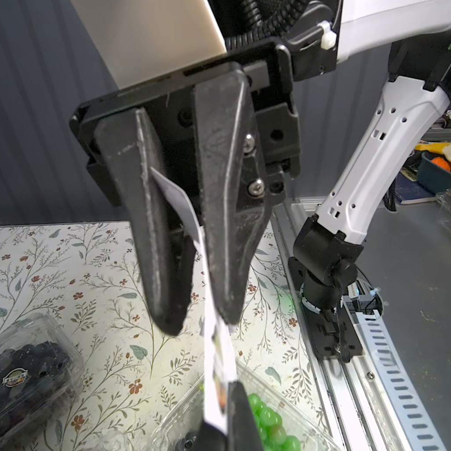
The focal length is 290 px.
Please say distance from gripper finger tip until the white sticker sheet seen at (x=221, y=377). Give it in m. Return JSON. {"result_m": 0.019}
